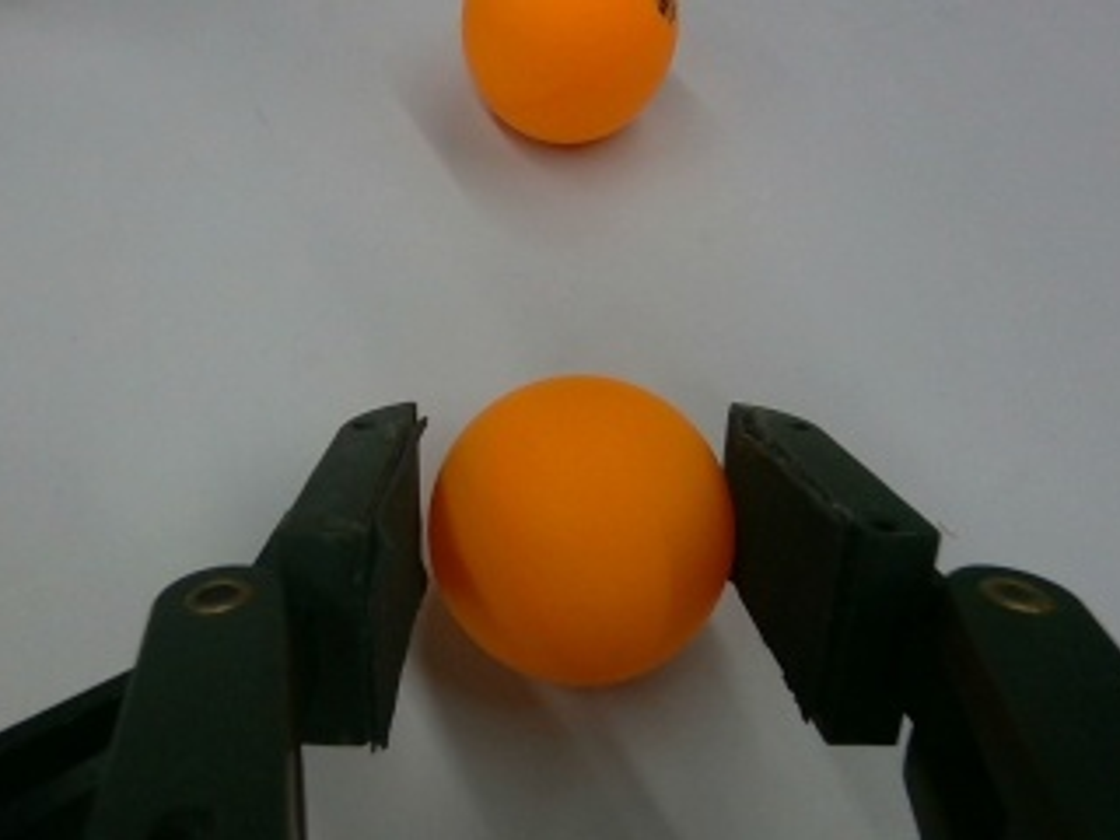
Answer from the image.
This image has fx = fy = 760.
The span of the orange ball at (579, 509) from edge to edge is 3.4 cm.
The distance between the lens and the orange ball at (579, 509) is 7.8 cm.
